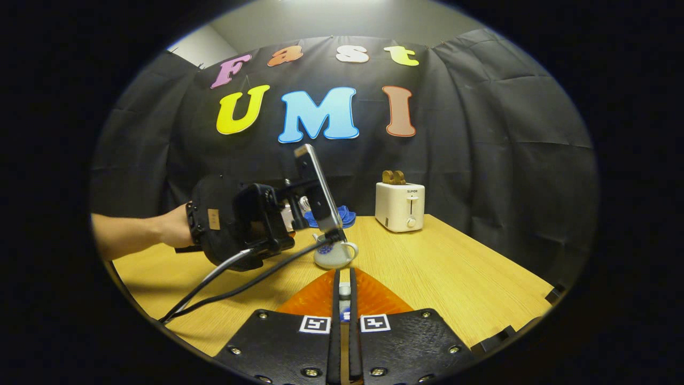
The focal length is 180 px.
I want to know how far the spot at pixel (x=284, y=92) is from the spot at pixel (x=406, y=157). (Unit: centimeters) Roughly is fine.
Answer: approx. 69 centimetres
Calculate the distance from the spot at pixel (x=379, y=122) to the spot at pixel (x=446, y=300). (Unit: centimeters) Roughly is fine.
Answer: approx. 75 centimetres
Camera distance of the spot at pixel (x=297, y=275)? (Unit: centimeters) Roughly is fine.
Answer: approx. 28 centimetres
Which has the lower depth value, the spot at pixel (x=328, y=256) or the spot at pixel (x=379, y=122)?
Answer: the spot at pixel (x=328, y=256)
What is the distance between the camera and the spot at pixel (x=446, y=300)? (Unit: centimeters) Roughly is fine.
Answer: approx. 18 centimetres
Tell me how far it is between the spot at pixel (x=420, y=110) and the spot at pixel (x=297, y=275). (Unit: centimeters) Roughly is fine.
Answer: approx. 90 centimetres
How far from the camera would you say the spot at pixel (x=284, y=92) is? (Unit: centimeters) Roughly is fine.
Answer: approx. 64 centimetres
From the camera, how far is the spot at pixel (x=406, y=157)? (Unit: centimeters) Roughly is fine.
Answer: approx. 72 centimetres
